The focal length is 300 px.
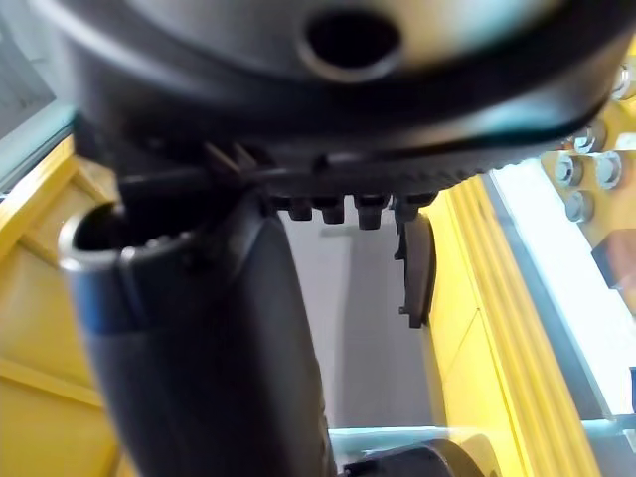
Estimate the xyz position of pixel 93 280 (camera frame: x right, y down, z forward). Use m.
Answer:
(-0.035, 0.006, 0.045)

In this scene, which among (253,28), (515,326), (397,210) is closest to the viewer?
(253,28)

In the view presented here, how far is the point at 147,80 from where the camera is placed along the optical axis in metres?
0.047

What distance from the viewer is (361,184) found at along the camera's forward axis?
6.3 centimetres

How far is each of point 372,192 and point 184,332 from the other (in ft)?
0.150

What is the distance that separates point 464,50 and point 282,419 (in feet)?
0.251

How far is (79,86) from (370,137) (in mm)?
49

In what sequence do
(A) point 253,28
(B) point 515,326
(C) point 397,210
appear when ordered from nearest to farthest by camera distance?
(A) point 253,28 → (C) point 397,210 → (B) point 515,326

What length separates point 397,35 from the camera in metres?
0.045

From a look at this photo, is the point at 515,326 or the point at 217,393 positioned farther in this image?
the point at 515,326

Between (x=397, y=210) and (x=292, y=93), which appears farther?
(x=397, y=210)

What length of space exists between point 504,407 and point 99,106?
278 mm

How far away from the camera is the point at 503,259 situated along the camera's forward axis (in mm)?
275

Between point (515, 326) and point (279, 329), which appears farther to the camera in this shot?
point (515, 326)

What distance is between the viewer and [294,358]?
0.221 feet

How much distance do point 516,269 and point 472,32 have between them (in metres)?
0.275

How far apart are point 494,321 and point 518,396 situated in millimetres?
55

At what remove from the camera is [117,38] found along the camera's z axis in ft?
0.145

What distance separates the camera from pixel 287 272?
6.8 centimetres

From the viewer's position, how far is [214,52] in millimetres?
46

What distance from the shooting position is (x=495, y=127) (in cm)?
5.3

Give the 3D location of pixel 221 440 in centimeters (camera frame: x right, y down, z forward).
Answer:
(-2.0, 3.8, 5.7)

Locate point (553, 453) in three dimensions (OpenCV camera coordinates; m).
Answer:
(0.152, 0.140, 0.196)
